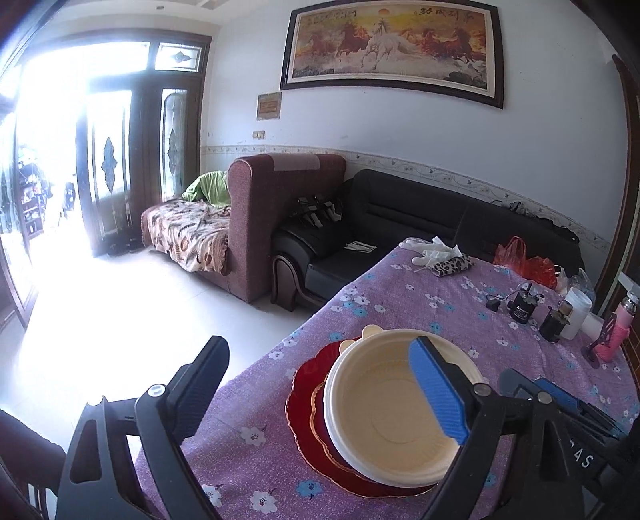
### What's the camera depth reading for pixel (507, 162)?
1.21m

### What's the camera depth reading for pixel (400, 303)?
0.43m

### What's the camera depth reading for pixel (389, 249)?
1.53m

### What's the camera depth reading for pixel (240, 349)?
1.23m

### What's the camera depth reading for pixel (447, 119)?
1.32m

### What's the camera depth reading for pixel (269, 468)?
0.17m

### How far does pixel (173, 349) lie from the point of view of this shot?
1.14m

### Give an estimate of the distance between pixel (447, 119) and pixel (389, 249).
1.06m

